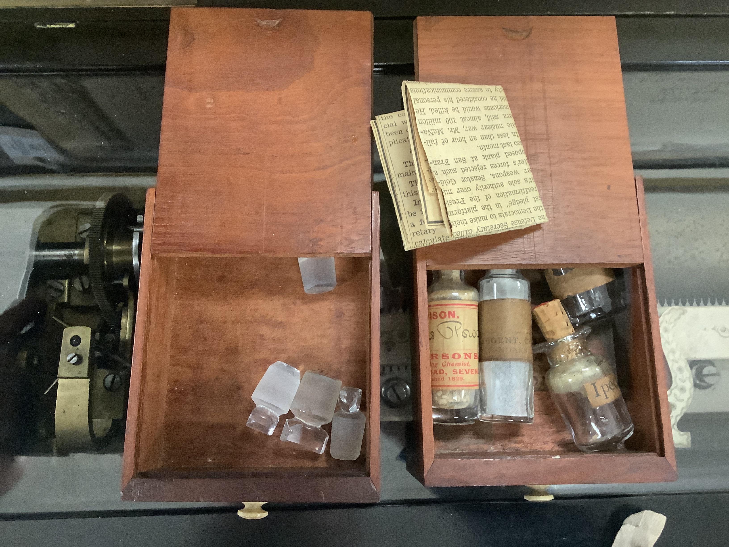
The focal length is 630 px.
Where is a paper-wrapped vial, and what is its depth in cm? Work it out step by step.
Pixel: (504, 347)
Edges: (503, 270), (507, 420)
Size in the image = √((507 - 503)² + (420 - 270)²) = 150 px
Real size ≈ 6.3 cm
Distance = focal length · real size / size in the image = 630 · 6.3 / 150 = 26.5 cm
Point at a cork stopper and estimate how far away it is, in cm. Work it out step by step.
Pixel: (552, 320)
Edges: (541, 304), (564, 336)
Size in the image = √((564 - 541)² + (336 - 304)²) = 39 px
Real size ≈ 1.7 cm
Distance = focal length · real size / size in the image = 630 · 1.7 / 39 = 27.5 cm
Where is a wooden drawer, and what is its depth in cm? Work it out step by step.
Pixel: (246, 249)
Edges: (231, 500), (282, 11)
Size in the image = √((282 - 231)² + (500 - 11)²) = 492 px
Real size ≈ 20.3 cm
Distance = focal length · real size / size in the image = 630 · 20.3 / 492 = 26.0 cm
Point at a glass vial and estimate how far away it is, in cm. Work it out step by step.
Pixel: (453, 347)
Edges: (451, 270), (455, 423)
Size in the image = √((455 - 451)² + (423 - 270)²) = 153 px
Real size ≈ 6.3 cm
Distance = focal length · real size / size in the image = 630 · 6.3 / 153 = 25.9 cm
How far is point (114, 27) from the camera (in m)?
0.333
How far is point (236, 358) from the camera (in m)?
0.284
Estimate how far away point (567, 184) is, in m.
0.257
